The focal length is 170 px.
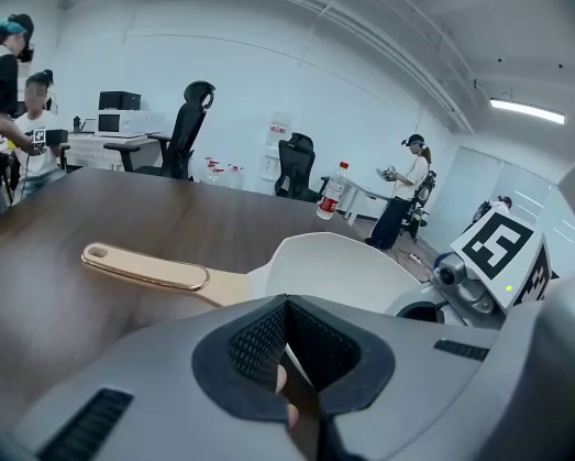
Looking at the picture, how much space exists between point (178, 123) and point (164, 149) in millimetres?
689

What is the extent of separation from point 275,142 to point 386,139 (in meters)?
2.101

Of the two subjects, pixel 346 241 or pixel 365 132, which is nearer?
pixel 346 241

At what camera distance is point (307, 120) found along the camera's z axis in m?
2.129

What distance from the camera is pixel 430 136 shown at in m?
2.778

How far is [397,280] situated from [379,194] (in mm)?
2163

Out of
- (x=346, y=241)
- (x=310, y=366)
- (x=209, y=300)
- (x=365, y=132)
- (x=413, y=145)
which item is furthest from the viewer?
(x=365, y=132)

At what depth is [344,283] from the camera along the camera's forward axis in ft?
1.167

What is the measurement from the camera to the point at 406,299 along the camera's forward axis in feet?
0.520

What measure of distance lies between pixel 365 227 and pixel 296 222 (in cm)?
293.7

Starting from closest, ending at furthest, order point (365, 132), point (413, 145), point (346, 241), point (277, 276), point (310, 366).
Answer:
point (310, 366) → point (277, 276) → point (346, 241) → point (413, 145) → point (365, 132)

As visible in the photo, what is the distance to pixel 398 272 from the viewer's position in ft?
1.030

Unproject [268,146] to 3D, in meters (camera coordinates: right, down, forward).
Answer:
(-0.262, -1.169, 2.142)

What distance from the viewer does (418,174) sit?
1.628 m

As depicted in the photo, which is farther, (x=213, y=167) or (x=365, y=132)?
(x=365, y=132)

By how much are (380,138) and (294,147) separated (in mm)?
2005

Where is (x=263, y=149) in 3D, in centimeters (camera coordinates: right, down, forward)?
(-34.3, -115.0, 216.6)

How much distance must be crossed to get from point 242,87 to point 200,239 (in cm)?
241.2

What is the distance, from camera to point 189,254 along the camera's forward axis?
307mm

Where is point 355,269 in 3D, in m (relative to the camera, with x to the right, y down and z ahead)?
(0.153, 0.088, 0.358)

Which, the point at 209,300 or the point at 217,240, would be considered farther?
the point at 217,240

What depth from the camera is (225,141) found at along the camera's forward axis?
2002mm

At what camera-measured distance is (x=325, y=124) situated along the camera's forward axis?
7.266 ft
